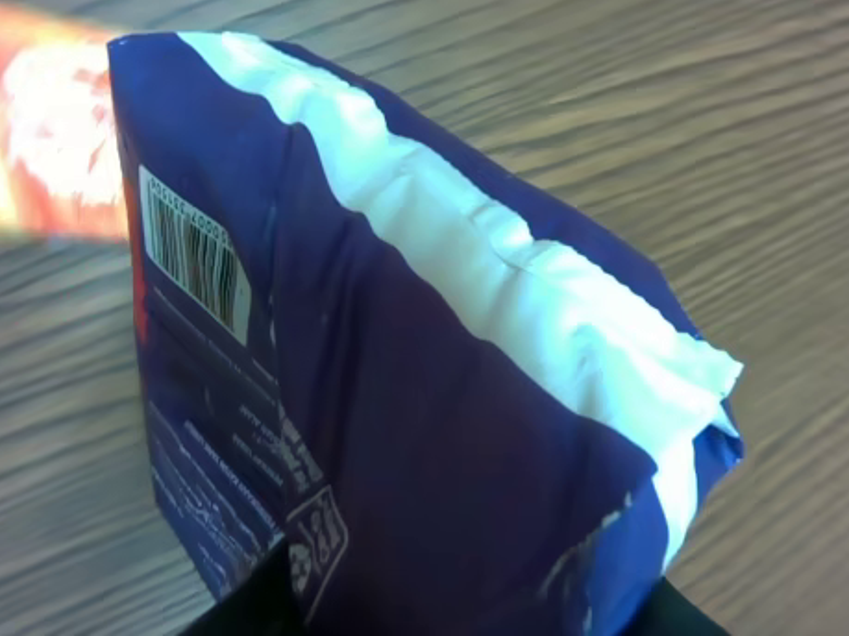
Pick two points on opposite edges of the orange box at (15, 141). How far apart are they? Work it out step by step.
Real size ≈ 6.1 cm
Edge pixels: (15, 6), (15, 235)
Apparent size = 235 − 6 = 229 px
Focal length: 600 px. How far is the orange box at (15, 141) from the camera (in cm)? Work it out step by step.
Depth = focal length × real size / apparent size = 600 × 6.1 / 229 = 16.0 cm
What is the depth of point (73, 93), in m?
0.165
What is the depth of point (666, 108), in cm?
22.7
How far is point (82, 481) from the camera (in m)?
0.173
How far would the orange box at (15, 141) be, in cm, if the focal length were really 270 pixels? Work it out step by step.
Depth = focal length × real size / apparent size = 270 × 6.1 / 229 = 7.2 cm
